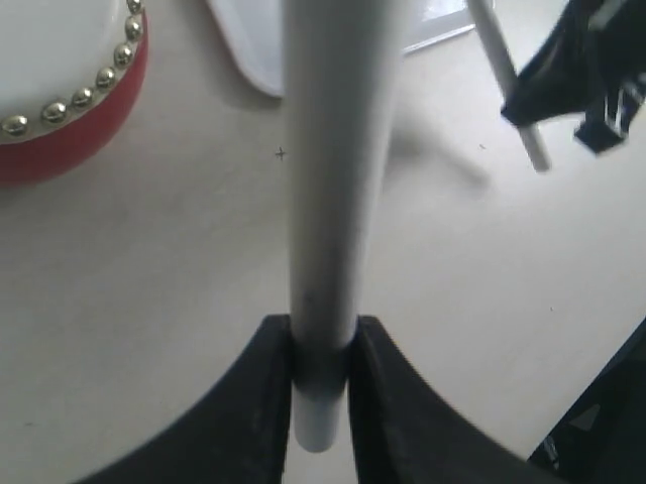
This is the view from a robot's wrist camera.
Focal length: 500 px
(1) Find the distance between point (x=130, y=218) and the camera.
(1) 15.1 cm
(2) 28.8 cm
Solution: 2
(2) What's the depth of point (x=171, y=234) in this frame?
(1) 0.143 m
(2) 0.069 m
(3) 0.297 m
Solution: 3
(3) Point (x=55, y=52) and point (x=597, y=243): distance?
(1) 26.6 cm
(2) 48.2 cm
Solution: 2
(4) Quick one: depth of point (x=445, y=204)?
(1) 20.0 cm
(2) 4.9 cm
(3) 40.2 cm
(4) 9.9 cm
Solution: 3
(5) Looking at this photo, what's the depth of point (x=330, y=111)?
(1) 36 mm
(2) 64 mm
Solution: 2
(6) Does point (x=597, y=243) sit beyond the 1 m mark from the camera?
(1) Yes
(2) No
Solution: 2
